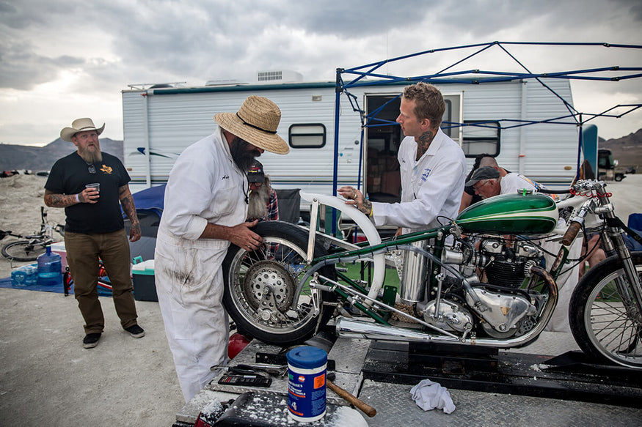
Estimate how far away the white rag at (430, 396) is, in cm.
198.3
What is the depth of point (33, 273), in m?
5.555
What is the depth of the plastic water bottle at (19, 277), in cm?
550.0
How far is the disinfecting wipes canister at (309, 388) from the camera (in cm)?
161.6
